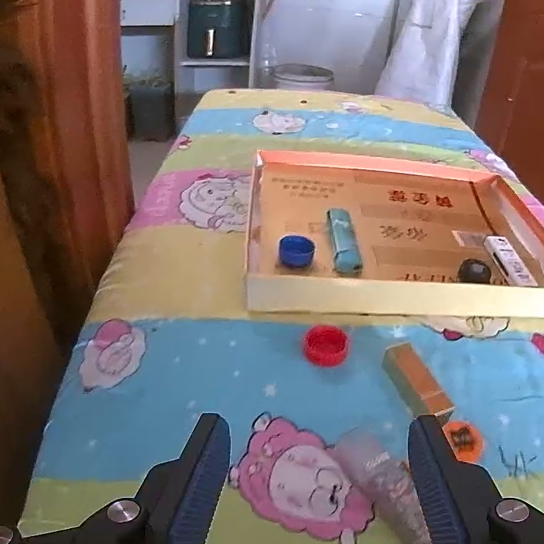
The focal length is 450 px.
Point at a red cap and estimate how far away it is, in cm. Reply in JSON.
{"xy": [327, 344], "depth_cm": 30.5}
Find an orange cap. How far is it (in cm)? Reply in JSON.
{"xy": [464, 439], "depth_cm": 24.8}
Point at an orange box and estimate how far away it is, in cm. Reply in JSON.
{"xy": [417, 382], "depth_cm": 27.3}
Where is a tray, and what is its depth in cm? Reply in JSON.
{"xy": [403, 306], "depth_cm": 33.5}
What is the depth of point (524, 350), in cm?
32.5
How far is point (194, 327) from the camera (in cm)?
30.6
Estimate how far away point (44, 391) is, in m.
0.277
